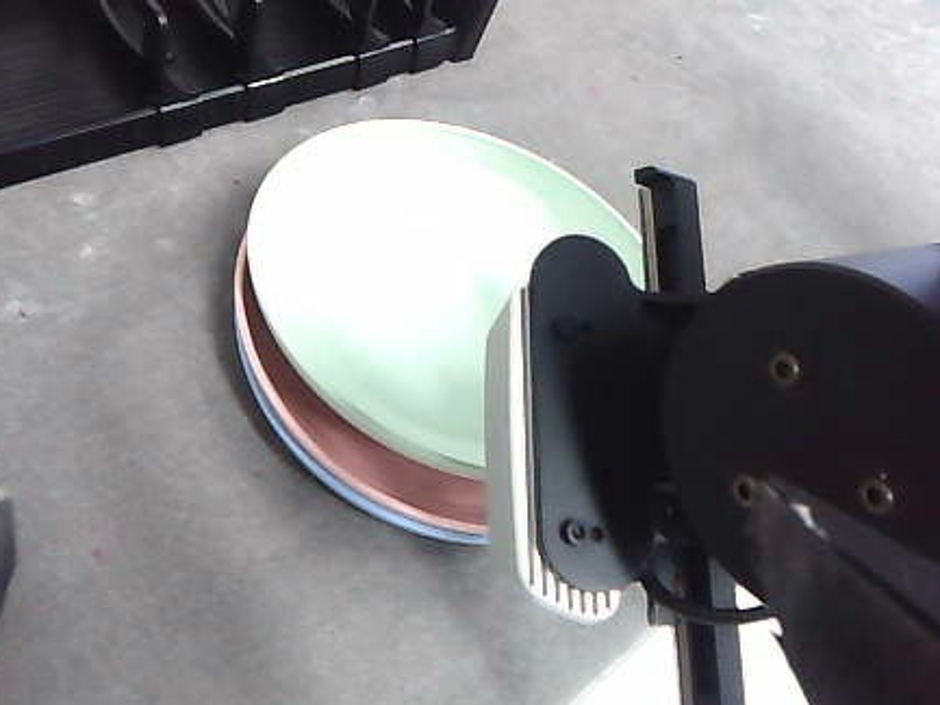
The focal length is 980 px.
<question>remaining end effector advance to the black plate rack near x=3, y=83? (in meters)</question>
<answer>0.380 m.</answer>
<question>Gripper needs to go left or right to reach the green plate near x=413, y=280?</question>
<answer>Right.</answer>
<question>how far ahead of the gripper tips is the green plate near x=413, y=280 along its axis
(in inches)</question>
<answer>12.4 in.</answer>
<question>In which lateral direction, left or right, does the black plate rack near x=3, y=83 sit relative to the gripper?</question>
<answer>Left.</answer>
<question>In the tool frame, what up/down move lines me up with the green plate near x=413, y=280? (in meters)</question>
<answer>Down: 0.087 m.</answer>
